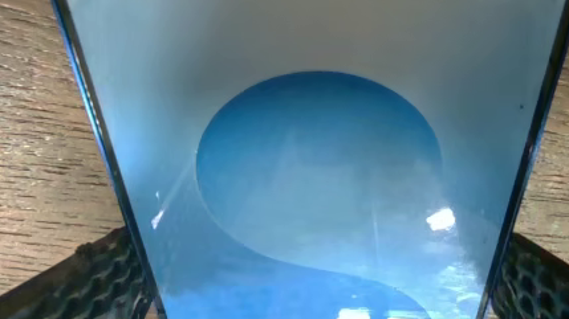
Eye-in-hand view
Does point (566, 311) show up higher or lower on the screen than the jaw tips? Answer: lower
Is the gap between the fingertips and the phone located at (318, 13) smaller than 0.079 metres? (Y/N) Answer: Y
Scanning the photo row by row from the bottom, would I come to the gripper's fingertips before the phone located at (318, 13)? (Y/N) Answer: Y
